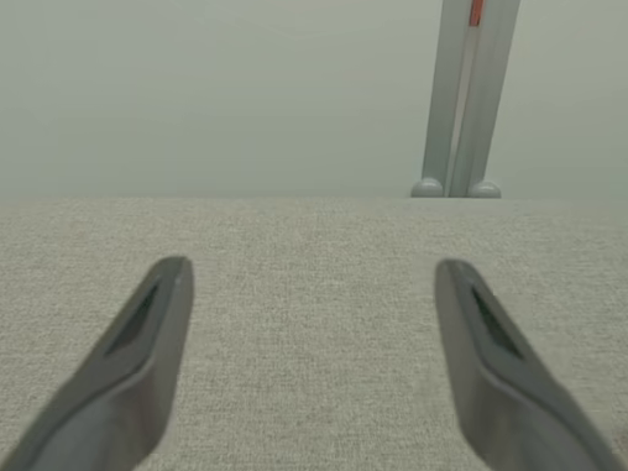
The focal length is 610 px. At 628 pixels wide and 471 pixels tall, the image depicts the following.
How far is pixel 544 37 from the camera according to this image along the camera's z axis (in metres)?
0.669

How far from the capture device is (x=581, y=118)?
71.8 centimetres

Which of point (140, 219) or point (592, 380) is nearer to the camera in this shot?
point (592, 380)

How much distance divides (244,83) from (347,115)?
0.127 m

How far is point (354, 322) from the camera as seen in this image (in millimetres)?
303

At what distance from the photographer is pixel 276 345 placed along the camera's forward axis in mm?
287

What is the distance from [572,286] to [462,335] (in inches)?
10.75

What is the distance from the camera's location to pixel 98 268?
1.125 feet

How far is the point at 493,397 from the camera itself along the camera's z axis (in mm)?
82

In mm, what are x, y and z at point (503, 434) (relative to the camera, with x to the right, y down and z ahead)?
(25, 26, 79)

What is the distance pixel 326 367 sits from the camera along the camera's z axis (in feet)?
0.901

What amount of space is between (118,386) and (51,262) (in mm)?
305

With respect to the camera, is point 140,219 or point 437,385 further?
point 140,219

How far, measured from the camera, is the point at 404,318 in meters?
0.306

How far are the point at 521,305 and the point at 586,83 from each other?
47.8cm

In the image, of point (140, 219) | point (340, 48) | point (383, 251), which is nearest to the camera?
point (383, 251)

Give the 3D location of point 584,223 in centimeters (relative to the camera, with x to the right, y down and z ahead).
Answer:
(18.0, -0.8, 40.9)

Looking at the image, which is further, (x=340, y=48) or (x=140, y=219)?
(x=340, y=48)

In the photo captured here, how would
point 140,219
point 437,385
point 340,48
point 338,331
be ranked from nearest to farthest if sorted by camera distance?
point 437,385 → point 338,331 → point 140,219 → point 340,48

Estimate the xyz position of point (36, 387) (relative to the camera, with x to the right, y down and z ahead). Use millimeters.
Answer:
(-123, 67, 262)

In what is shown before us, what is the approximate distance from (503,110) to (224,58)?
0.327 metres

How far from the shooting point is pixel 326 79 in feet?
2.278

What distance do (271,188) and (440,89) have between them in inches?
9.23
